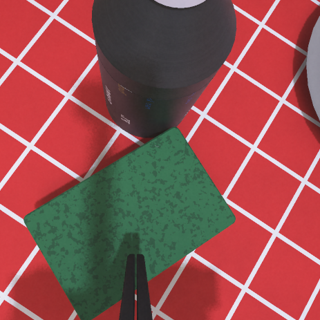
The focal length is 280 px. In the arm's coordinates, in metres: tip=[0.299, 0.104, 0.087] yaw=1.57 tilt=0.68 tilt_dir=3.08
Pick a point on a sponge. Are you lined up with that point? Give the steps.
Sponge: pixel (127, 219)
Spot straight below the gripper: (133, 249)
Gap right in the image ≈ -0.003 m
Gap up in the image ≈ 0.018 m
Image right, in the arm's axes = (cos(yaw), sin(yaw)) = (cos(1.57), sin(1.57)) = (0.001, 1.000)
Image up, in the arm's axes = (-sin(yaw), cos(yaw)) = (-1.000, 0.001)
Move = gap right × image right + gap up × image up = -0.003 × (0.001, 1.000) + 0.018 × (-1.000, 0.001) = (-0.018, -0.003) m
New position = tip + move = (0.299, 0.104) + (-0.018, -0.003) = (0.281, 0.101) m
Length of the move = √((-0.018)² + (-0.003)²) = 0.018 m
Lined up (within 0.02 m)? 0.018 < 0.02, so yes
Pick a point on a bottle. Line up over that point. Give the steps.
Bottle: pixel (159, 57)
Spot straight below the gripper: (133, 249)
Gap right in the image ≈ 0.008 m
Gap up in the image ≈ 0.083 m
Image right, in the arm's axes = (cos(yaw), sin(yaw)) = (cos(1.57), sin(1.57)) = (0.001, 1.000)
Image up, in the arm's axes = (-sin(yaw), cos(yaw)) = (-1.000, 0.001)
Move = gap right × image right + gap up × image up = 0.008 × (0.001, 1.000) + 0.083 × (-1.000, 0.001) = (-0.083, 0.008) m
New position = tip + move = (0.299, 0.104) + (-0.083, 0.008) = (0.216, 0.112) m
Length of the move = √((-0.083)² + 0.008²) = 0.083 m
Lined up before the move (within 0.02 m)? 0.083 ≥ 0.02, so no
